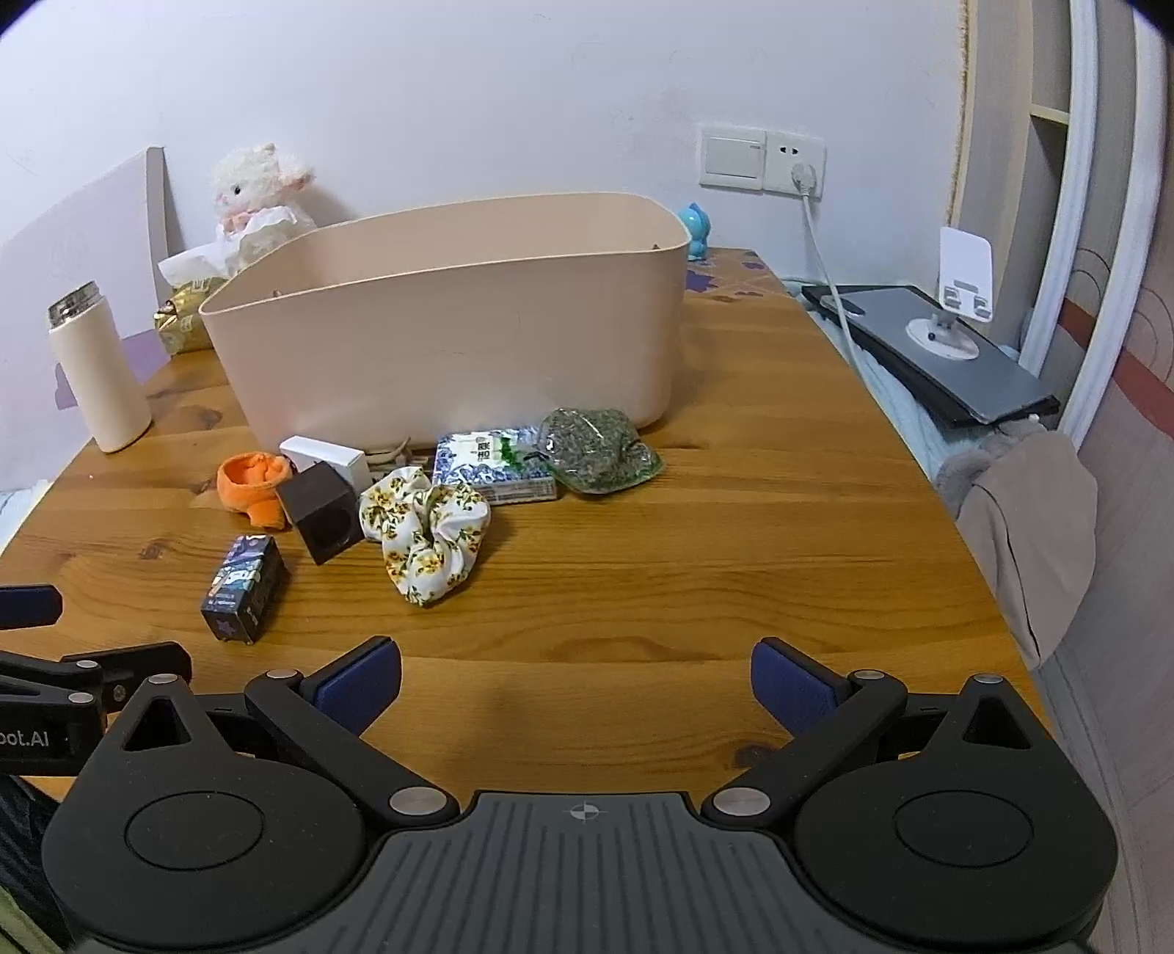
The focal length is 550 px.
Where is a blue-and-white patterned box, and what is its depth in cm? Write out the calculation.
Location: (486, 461)
Endpoints: (433, 472), (542, 462)
Size in the image = √((542 − 433)² + (472 − 462)²) = 109 px
Physical size ≈ 5.8 cm
Distance = focal length × physical size ÷ size in the image = 550 × 5.8 ÷ 109 = 29.3 cm
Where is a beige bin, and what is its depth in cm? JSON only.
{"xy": [422, 326], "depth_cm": 25.7}
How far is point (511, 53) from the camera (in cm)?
48.8
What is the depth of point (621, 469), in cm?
28.6
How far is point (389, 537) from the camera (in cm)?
24.1
